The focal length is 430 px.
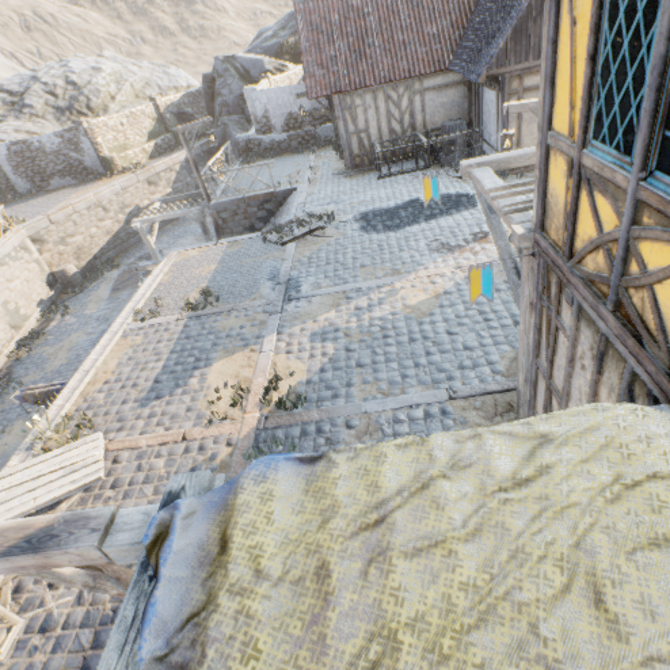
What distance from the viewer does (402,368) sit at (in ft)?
25.4

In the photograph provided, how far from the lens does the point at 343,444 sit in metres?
6.63

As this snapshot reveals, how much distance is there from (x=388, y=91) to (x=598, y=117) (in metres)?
15.9

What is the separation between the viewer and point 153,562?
2307mm

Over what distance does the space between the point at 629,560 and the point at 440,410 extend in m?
5.05

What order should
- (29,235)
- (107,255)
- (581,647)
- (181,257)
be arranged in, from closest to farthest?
(581,647) < (181,257) < (29,235) < (107,255)

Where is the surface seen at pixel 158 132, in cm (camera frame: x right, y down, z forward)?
(-1241, -1432, 3193)

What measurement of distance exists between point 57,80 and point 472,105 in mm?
33585

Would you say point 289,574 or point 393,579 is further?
point 289,574

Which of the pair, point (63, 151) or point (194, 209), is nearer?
point (194, 209)

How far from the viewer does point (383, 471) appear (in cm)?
237

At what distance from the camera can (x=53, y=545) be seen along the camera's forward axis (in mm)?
2622

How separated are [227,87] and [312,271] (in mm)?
25978

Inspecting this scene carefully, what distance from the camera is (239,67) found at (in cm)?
3156

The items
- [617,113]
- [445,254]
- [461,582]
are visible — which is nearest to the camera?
[461,582]

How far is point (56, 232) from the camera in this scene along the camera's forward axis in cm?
2334

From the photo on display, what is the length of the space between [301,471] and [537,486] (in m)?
1.28

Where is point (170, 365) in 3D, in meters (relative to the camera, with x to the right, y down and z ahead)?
(-3.48, 0.66, 9.48)

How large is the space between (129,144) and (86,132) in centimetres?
294

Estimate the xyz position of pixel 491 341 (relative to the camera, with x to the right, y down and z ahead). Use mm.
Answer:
(2893, 117, 7799)

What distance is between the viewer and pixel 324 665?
1.69 metres

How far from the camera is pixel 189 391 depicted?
8.59 m

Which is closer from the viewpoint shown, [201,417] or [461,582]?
[461,582]
